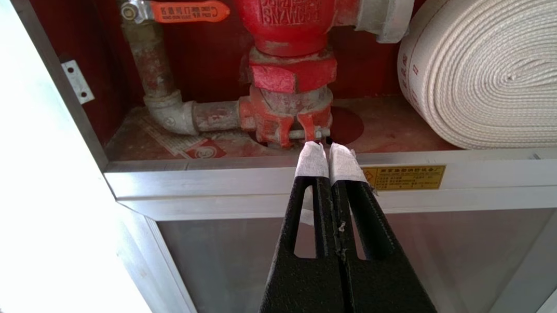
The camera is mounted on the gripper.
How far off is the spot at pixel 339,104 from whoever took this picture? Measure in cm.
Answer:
Estimated at 46.2 cm.
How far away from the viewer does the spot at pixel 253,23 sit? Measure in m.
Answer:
That's 0.310 m.
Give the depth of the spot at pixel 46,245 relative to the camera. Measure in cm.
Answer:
I'd estimate 80.2 cm.
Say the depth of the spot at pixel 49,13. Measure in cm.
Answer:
Maybe 30.9 cm.
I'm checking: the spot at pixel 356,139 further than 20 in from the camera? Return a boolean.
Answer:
False
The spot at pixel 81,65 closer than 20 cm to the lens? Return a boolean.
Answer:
False
